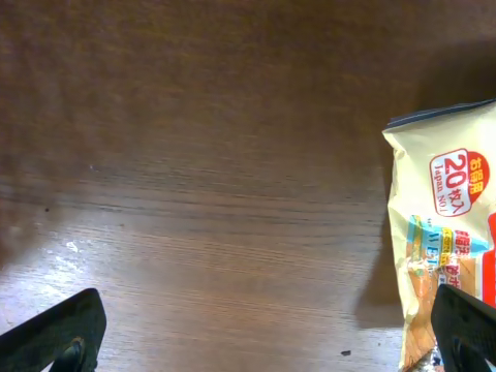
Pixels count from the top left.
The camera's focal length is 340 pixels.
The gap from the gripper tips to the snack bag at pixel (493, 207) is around 6.4 inches.
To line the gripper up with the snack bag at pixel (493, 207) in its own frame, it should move 5.1 inches right and 0.9 inches down.
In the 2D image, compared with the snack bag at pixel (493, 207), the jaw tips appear lower.
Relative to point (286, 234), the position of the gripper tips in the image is lower.
